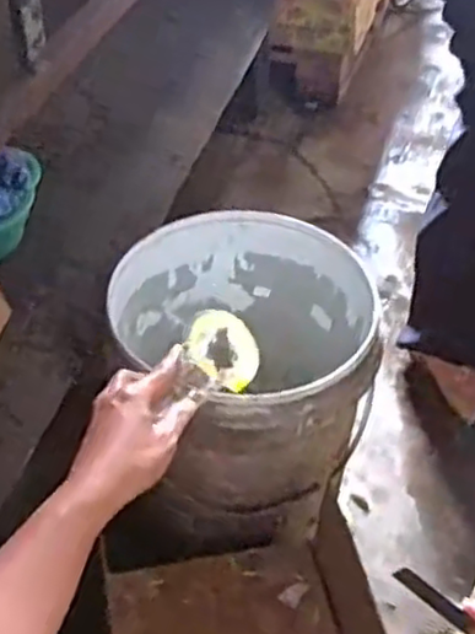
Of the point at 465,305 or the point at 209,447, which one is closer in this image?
the point at 209,447

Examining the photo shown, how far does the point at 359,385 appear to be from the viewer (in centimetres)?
85.6

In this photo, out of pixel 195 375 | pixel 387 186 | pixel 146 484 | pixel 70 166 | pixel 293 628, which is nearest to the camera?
pixel 146 484

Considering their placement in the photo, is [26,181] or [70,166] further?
[70,166]

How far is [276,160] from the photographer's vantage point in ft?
5.67

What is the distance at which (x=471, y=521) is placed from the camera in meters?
1.18

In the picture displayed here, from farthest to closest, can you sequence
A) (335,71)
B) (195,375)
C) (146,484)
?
(335,71)
(195,375)
(146,484)

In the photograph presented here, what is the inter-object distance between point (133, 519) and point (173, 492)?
0.05m

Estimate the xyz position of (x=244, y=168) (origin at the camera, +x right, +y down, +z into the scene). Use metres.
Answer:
(0.017, -0.322, 1.725)

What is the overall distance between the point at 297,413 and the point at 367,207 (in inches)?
33.33

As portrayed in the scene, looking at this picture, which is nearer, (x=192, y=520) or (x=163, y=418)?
(x=163, y=418)

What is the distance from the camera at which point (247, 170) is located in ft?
5.66

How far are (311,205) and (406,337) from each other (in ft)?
1.77

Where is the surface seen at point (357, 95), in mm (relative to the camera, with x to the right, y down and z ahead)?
(288, -530, 1901)

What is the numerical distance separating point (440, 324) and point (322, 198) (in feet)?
1.81

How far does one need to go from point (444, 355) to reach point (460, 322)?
5.7 centimetres

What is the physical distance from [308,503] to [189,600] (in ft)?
0.54

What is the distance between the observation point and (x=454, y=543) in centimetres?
117.2

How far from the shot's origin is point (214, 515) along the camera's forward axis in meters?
0.91

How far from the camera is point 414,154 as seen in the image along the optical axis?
5.256 ft

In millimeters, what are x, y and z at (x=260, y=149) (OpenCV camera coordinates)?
(51, -364, 1720)

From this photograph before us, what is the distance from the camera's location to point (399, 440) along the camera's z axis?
1230mm

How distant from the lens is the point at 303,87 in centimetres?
178.1
